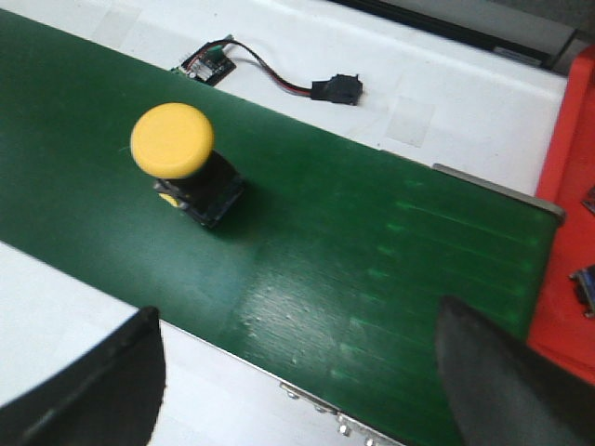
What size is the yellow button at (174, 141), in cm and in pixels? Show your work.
Actual size ≈ 3.5 cm
Endpoints: (131, 141), (213, 141)
Size in the image = 213 − 131 = 82 px
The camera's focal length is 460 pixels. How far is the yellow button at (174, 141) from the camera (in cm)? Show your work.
Depth = focal length × actual size ÷ size in the image = 460 × 3.5 ÷ 82 = 19.6 cm
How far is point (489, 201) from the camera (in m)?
0.268
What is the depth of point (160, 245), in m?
0.270
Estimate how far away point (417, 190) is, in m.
0.272
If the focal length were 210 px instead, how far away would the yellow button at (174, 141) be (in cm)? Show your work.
Depth = focal length × actual size ÷ size in the image = 210 × 3.5 ÷ 82 = 9.0 cm
